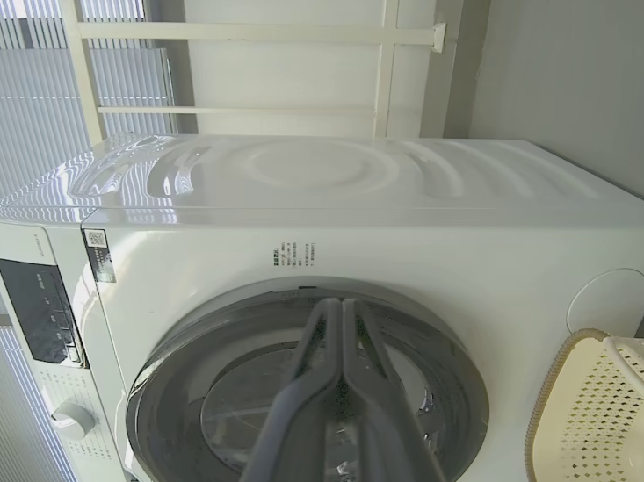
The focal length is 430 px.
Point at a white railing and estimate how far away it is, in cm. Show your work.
Position in the image: (80, 30)
Edges: (66, 35), (444, 29)
Size in pixels = √((444 − 66)² + (35 − 29)²) = 378 px
True size ≈ 89.1 cm
Distance from the camera = focal length × true size / size in pixels = 430 × 89.1 / 378 = 101.4 cm
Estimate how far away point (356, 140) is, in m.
0.733
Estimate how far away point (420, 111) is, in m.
1.167
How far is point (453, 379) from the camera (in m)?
0.500
